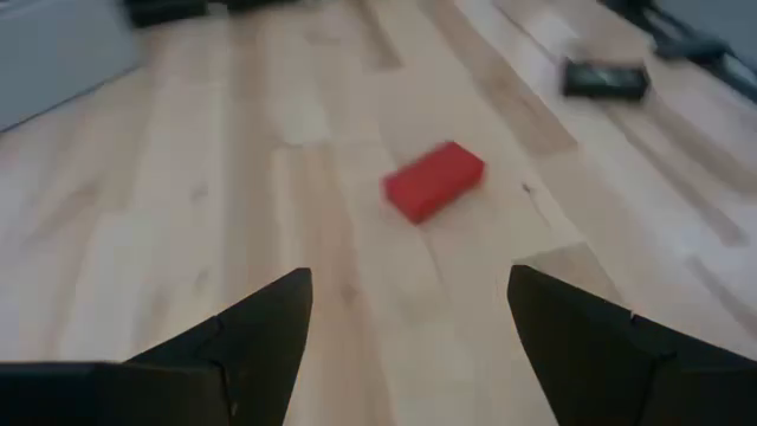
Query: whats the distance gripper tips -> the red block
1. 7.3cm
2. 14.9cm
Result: 2
